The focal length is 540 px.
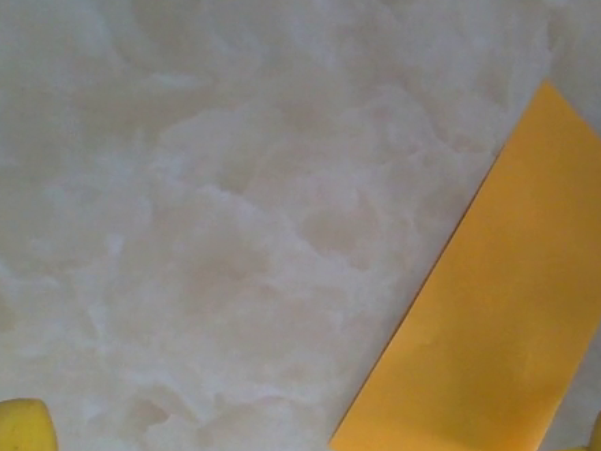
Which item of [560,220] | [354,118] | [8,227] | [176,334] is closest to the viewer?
[8,227]

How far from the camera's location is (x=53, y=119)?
0.16 metres

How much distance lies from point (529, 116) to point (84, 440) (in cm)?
22.7

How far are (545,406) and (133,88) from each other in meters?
0.23

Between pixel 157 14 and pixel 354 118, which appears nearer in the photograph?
pixel 157 14

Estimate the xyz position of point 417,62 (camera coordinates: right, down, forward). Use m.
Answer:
(0.048, -0.067, 0.221)

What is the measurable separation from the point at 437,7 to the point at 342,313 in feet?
0.44

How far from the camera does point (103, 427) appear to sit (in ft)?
0.55

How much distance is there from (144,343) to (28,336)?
0.110 ft

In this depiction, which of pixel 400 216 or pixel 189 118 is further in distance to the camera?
pixel 400 216

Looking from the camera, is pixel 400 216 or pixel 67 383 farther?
pixel 400 216

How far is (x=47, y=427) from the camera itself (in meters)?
0.09

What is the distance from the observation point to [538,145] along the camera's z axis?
0.832ft

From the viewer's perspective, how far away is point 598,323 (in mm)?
276

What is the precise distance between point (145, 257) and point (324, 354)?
3.00 inches

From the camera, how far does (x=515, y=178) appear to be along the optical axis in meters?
0.25

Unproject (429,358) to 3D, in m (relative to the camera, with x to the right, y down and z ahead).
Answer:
(0.055, 0.056, 0.225)

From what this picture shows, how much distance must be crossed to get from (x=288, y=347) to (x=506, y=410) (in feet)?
0.39

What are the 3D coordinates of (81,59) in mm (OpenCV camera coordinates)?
(-66, -50, 164)

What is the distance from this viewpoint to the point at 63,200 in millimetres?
163

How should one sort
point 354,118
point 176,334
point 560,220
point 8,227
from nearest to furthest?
1. point 8,227
2. point 176,334
3. point 354,118
4. point 560,220

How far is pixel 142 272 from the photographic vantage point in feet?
0.57

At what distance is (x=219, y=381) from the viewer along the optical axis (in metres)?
0.18
